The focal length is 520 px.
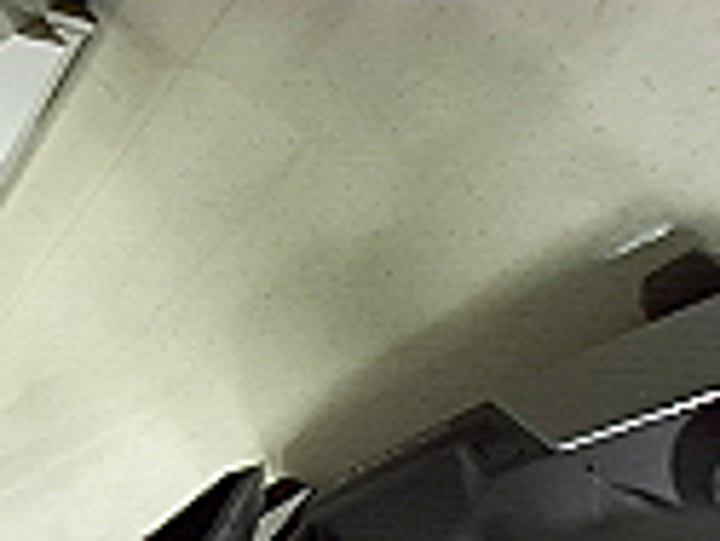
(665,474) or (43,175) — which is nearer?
(665,474)

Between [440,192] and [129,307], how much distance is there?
569 millimetres

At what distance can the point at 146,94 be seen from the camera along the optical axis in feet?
2.555

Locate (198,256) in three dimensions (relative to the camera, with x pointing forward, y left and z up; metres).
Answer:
(0.794, 0.247, 0.022)

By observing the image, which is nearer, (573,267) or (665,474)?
(665,474)

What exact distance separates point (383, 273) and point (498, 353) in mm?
173

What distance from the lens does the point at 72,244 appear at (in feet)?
2.973

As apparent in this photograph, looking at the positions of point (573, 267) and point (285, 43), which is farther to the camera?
point (285, 43)

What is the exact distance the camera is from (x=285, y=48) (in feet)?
2.214

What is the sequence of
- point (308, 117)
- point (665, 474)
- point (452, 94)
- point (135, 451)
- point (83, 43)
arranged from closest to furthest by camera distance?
point (665, 474) < point (452, 94) < point (308, 117) < point (83, 43) < point (135, 451)

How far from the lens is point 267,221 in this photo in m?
0.732

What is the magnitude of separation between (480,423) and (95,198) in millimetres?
740

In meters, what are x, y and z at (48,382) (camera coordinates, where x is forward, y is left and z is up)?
(1.006, 0.608, -0.220)

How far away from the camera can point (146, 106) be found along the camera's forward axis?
2.569 ft

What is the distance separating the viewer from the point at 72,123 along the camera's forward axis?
85.4cm

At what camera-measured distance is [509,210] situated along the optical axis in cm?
59.5

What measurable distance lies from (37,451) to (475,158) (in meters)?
1.059

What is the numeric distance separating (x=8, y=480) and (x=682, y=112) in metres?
1.407

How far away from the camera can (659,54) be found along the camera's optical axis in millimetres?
514

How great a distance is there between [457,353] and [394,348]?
0.084m

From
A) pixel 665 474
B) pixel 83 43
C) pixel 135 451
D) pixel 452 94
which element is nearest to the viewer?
pixel 665 474

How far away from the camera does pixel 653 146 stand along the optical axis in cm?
52.7

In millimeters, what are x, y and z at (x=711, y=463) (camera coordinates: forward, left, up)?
(295, -197, -109)
